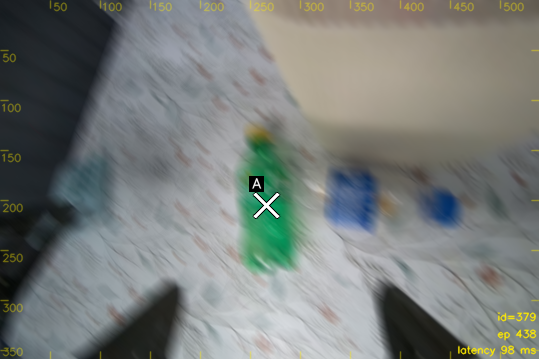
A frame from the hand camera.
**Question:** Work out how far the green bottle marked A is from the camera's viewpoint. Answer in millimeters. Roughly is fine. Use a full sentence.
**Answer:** The camera sees the green bottle marked A at a depth of 220 mm.

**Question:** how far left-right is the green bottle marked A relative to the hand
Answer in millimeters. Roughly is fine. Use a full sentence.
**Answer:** The left/right displacement of the green bottle marked A relative to the tool tip is 13 mm left.

